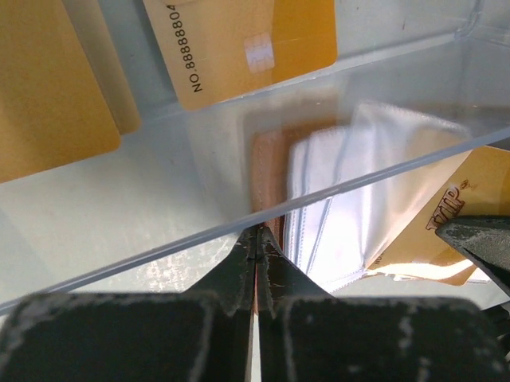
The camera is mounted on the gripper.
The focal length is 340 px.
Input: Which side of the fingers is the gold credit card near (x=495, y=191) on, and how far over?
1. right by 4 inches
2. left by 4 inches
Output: 1.
